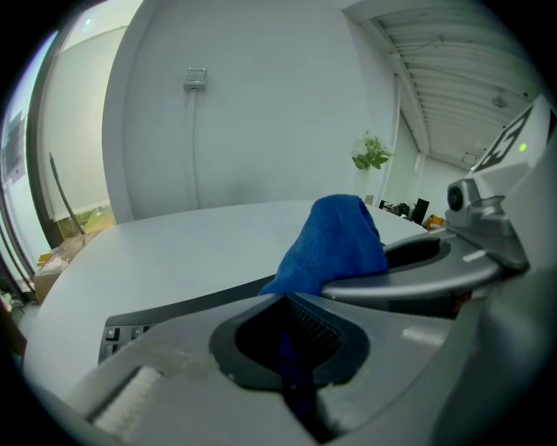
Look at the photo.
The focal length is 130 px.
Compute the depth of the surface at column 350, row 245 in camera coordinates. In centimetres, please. It's 8.2 cm away.
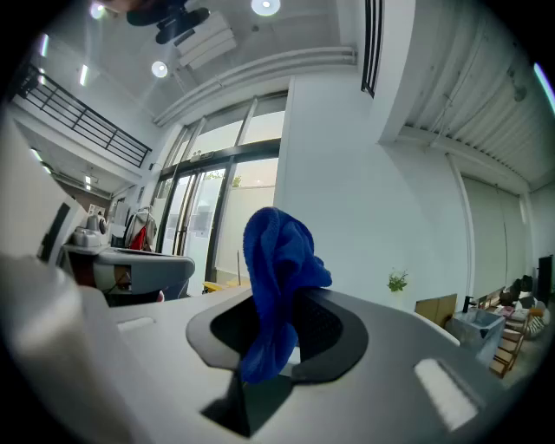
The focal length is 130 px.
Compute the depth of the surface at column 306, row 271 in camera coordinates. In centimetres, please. It's 9.2 cm away.
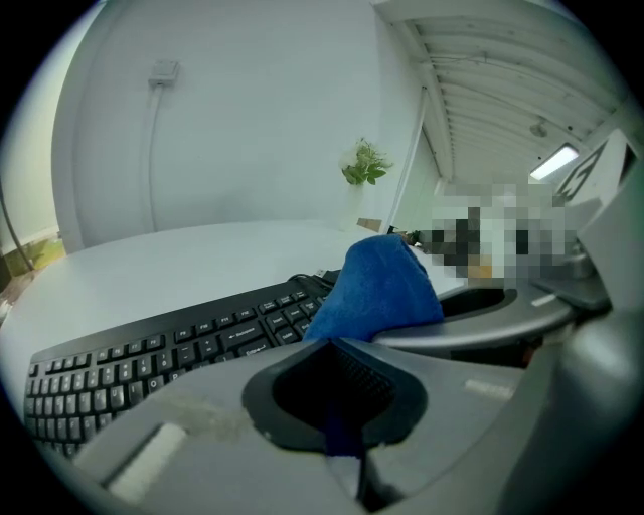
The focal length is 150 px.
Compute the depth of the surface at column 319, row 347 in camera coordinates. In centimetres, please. It's 8.9 cm away.
